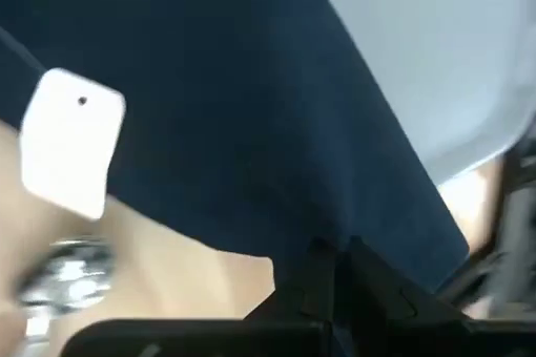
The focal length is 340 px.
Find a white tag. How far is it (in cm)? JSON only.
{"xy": [71, 124], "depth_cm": 12.0}
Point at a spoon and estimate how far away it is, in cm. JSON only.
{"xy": [64, 285], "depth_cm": 16.5}
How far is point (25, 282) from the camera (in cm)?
16.3
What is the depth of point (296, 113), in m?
0.129
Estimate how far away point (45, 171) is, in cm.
12.7
